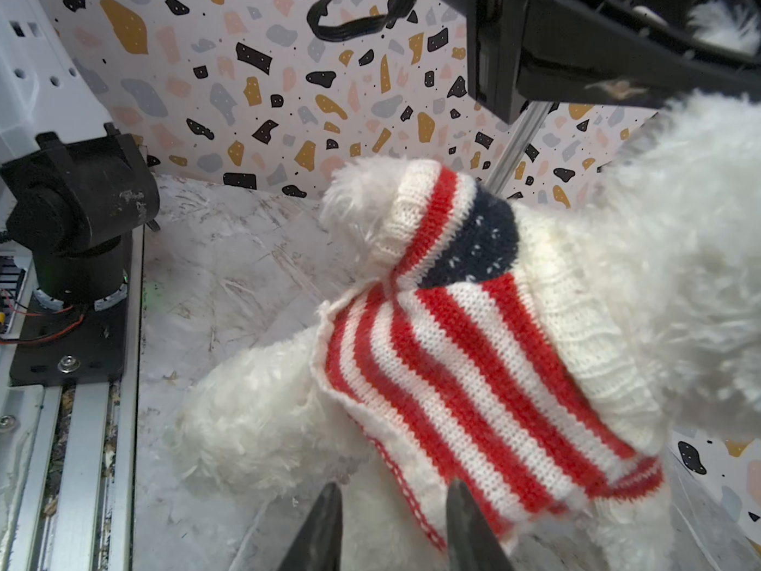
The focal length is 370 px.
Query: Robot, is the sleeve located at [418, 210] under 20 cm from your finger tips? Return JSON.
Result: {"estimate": true}
